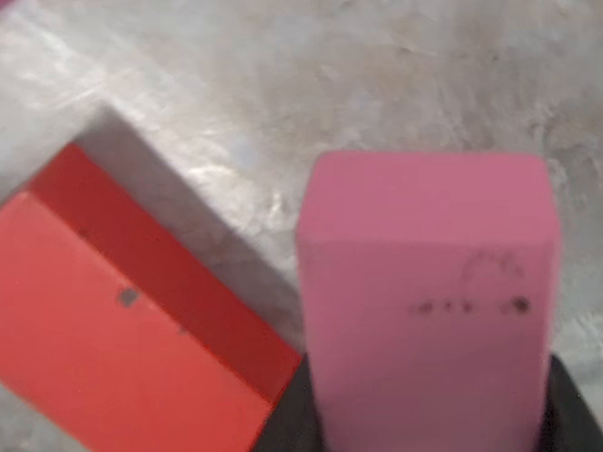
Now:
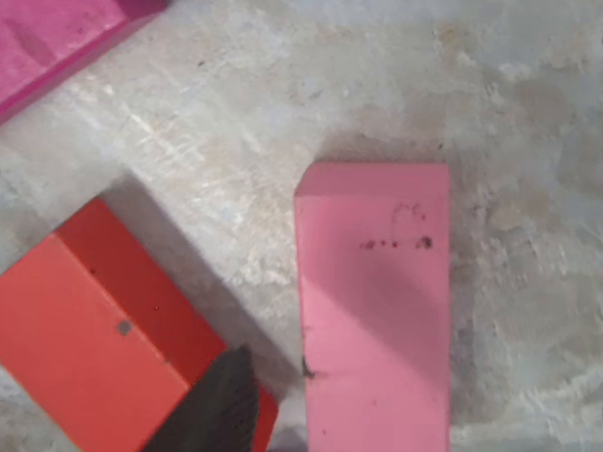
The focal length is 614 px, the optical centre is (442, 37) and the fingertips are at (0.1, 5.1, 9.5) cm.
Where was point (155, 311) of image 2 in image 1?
[160, 273]
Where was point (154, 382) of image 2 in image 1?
[168, 354]
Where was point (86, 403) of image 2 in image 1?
[80, 386]
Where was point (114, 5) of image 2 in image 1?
out of view
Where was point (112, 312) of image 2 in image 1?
[110, 279]
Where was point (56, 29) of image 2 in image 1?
out of view
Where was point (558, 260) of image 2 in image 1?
out of view
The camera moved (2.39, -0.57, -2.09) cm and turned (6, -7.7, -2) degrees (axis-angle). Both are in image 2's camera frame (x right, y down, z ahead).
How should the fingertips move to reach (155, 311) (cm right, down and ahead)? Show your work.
Match in image 1: (160, 273)
Lens distortion: small
With the camera's turn undone = (160, 273) rotated by (-6, 7.7, 2) degrees = (236, 327)
Parallax in x = 236 - 155 = 81 px
Pixels from centre = 236 - 442 = -206 px
Depth = (focal length * move right - pixels from centre * move ahead) / parallax = (614 * 2.39 - (-206) * (-2.09)) / 81 = (1467.46 - 430.54) / 81 = 1036.92 / 81 = 12.8 cm
Right of the camera ~ -6.0 cm
Down from the camera ~ 5.3 cm
From the fingertips = (right, down, depth) - fingertips = (-6.0, 5.3, 12.8) - (0.1, 5.1, 9.5) = (-6.1, 0.2, 3.3) cm
Between the fingers? no
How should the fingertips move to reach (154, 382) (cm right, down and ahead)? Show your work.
Match in image 1: (168, 354)
Lens distortion: small
With the camera's turn undone = (168, 354) rotated by (-6, 7.7, 2) degrees = (237, 412)
Parallax in x = 237 - 154 = 83 px
Pixels from centre = 237 - 442 = -205 px
Depth = (focal length * move right - pixels from centre * move ahead) / parallax = (614 * 2.39 - (-205) * (-2.09)) / 83 = (1467.46 - 428.45) / 83 = 1039.01 / 83 = 12.5 cm
Right of the camera ~ -5.9 cm
Down from the camera ~ 6.5 cm
From the fingertips = (right, down, depth) - fingertips = (-5.9, 6.5, 12.5) - (0.1, 5.1, 9.5) = (-6.0, 1.4, 3.0) cm
Between the fingers? no
